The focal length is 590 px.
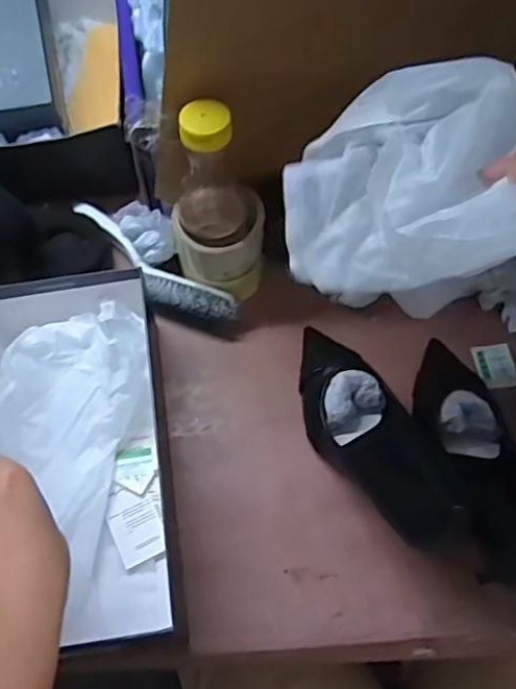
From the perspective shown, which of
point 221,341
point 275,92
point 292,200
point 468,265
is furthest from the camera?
point 221,341

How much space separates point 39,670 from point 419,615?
289 mm

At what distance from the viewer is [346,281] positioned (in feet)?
1.188

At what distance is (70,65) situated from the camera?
2.505ft

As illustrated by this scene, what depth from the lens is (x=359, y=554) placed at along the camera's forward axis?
0.479 metres

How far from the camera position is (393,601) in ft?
1.503

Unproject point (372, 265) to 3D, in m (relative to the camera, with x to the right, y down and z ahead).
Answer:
(0.067, -0.046, 0.352)

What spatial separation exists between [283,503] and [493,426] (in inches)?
7.61

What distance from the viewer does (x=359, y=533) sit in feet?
1.595

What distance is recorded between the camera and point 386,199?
0.340m

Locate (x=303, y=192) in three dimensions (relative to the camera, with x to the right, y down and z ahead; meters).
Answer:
(0.030, -0.100, 0.399)

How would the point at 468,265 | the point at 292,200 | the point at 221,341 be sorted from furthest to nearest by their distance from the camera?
the point at 221,341 > the point at 292,200 > the point at 468,265

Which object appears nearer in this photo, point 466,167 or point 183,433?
point 466,167

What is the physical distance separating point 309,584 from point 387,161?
1.072ft

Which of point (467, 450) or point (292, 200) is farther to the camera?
point (467, 450)

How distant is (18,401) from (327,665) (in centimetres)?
36.0

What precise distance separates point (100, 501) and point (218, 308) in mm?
207

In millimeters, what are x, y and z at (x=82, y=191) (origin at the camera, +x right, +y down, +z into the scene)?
(-214, -184, 712)

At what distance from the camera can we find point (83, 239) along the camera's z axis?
59.6 cm

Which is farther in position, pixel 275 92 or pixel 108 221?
pixel 108 221

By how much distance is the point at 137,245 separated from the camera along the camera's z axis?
23.12 inches

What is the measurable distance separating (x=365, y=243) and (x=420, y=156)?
0.182 feet

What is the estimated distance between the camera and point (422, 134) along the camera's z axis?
347 millimetres
